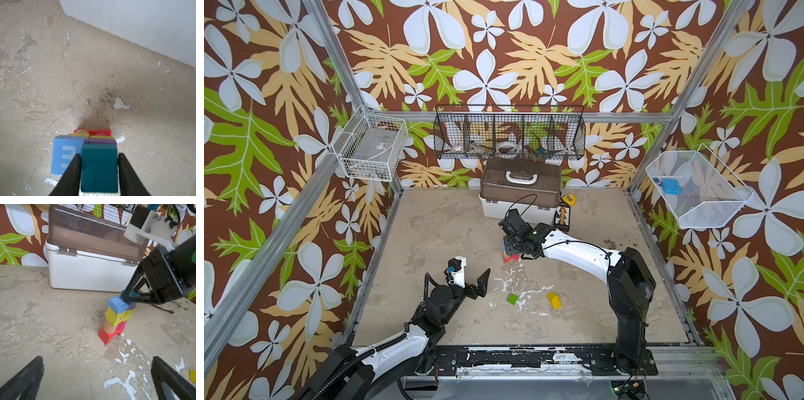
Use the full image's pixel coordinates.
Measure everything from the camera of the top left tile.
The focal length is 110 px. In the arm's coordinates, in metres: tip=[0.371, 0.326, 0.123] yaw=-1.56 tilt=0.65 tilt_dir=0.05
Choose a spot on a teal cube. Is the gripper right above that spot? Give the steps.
Teal cube: pixel (99, 167)
Spot straight below the gripper: (97, 160)
Gap right in the image ≈ 0.002 m
Gap up in the image ≈ -0.002 m
Image right, in the arm's axes = (cos(yaw), sin(yaw)) = (cos(-1.56), sin(-1.56)) = (0.011, -1.000)
Image up, in the arm's axes = (-sin(yaw), cos(yaw)) = (1.000, 0.011)
Move = gap right × image right + gap up × image up = 0.002 × (0.011, -1.000) + (-0.002) × (1.000, 0.011) = (-0.002, -0.002) m
Target = tip + move = (0.371, 0.326) + (-0.002, -0.002) = (0.369, 0.324) m
Distance to move = √((-0.002)² + (-0.002)²) = 0.003 m
Lined up (within 0.02 m)? 0.003 < 0.02, so yes
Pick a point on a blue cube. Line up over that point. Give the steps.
Blue cube: pixel (63, 156)
Spot straight below the gripper: (97, 160)
Gap right in the image ≈ -0.031 m
Gap up in the image ≈ 0.001 m
Image right, in the arm's axes = (cos(yaw), sin(yaw)) = (cos(-1.56), sin(-1.56)) = (0.011, -1.000)
Image up, in the arm's axes = (-sin(yaw), cos(yaw)) = (1.000, 0.011)
Move = gap right × image right + gap up × image up = -0.031 × (0.011, -1.000) + 0.001 × (1.000, 0.011) = (0.001, 0.031) m
Target = tip + move = (0.371, 0.326) + (0.001, 0.031) = (0.372, 0.357) m
Distance to move = √(0.001² + 0.031²) = 0.031 m
Already lined up (within 0.02 m)? 0.031 ≥ 0.02, so no
